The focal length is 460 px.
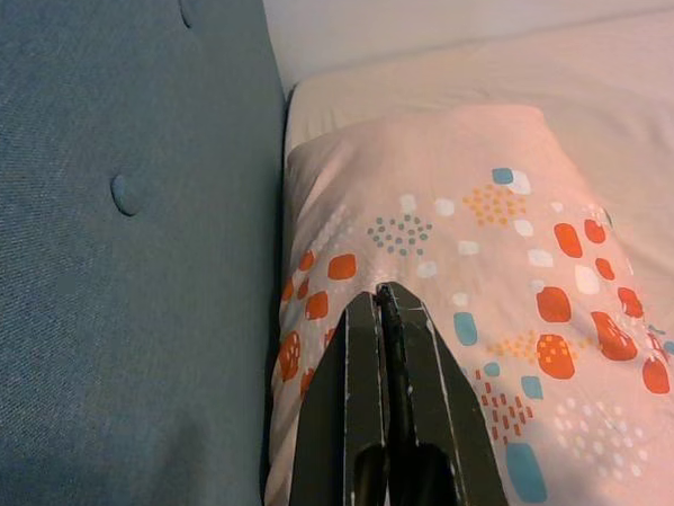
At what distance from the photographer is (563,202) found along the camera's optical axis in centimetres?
41.6

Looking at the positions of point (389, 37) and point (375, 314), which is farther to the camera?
point (389, 37)

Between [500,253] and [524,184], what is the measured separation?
3.52 inches

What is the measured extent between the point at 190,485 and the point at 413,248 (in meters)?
0.25

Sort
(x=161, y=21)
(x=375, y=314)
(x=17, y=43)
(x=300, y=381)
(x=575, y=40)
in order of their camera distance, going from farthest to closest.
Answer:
(x=575, y=40), (x=300, y=381), (x=161, y=21), (x=17, y=43), (x=375, y=314)

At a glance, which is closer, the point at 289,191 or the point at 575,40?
the point at 289,191

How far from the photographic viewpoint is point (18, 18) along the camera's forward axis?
0.17 metres

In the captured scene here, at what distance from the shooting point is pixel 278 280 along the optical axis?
0.56 metres

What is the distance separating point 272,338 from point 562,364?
0.894ft

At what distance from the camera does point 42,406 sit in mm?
159

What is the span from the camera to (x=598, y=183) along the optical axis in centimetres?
58.7

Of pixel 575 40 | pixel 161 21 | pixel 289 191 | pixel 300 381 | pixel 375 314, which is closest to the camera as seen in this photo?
pixel 375 314

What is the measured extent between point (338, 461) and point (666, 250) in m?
0.58

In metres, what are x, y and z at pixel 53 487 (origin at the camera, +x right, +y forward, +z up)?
(-0.096, 0.160, -0.080)

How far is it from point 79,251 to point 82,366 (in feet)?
0.15

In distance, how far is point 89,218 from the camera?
0.20m

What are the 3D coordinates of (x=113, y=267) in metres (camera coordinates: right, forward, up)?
(-0.100, 0.209, -0.007)

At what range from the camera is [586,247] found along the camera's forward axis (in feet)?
1.28

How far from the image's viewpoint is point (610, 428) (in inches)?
12.27

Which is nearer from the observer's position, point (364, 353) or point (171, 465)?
point (364, 353)

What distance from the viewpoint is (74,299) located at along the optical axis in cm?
18.1

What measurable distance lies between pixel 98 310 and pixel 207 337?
0.386ft

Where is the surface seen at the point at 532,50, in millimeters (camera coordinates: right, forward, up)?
(355, 828, 367)
